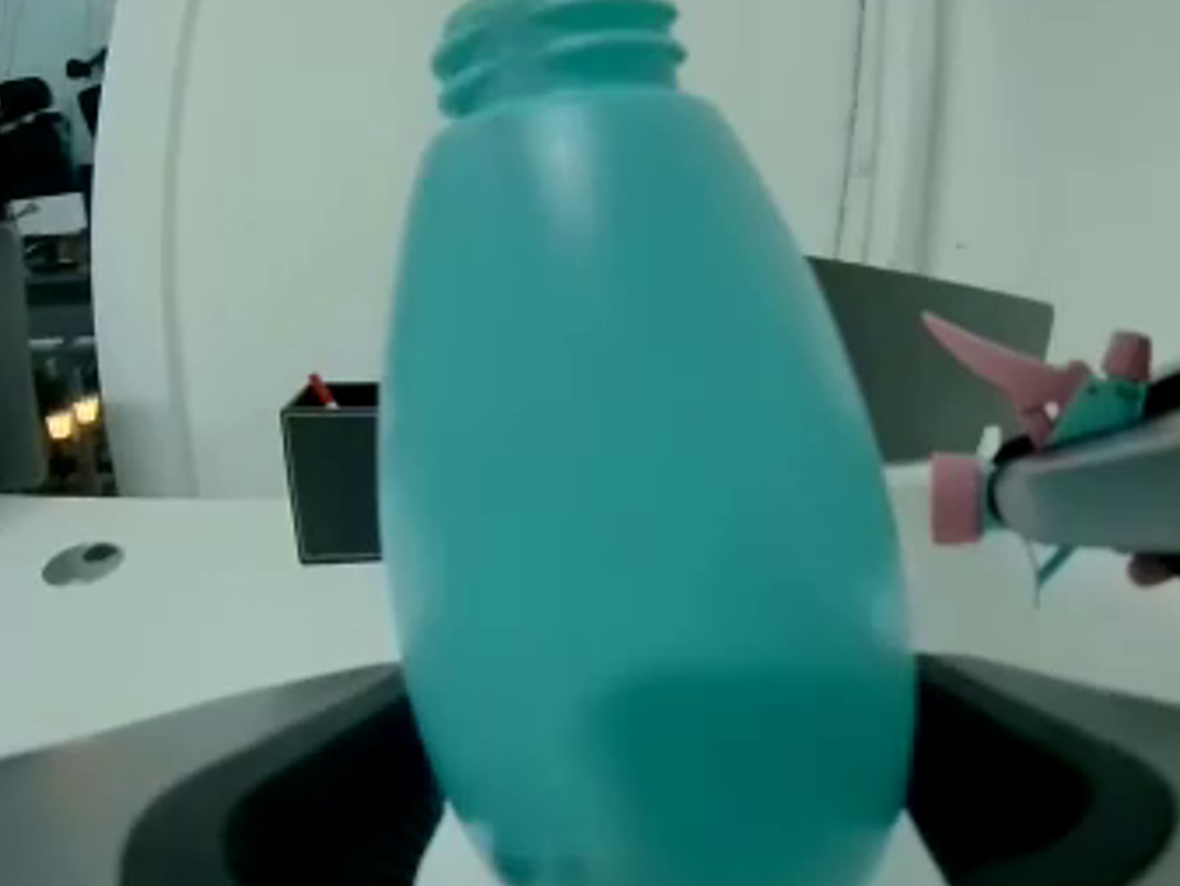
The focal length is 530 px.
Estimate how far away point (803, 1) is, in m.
0.700
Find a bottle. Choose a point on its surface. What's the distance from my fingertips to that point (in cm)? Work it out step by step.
Where the fingertips would meet: at (689, 643), depth: about 11.0 cm
Bottle: at (628, 467), depth: about 4.8 cm
Forward = object depth - fingertip depth = 4.8 - 11.0 = -6.2 cm
Right of the fingertips: about -1.0 cm
Down from the fingertips: about -4.7 cm
Straight-line distance = sqrt(forward^2 + right^2 + down^2) = sqrt((-6.2)^2 + (-1.0)^2 + (-4.7)^2) = 7.8 cm
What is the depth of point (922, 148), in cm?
85.5
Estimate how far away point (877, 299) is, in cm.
55.0
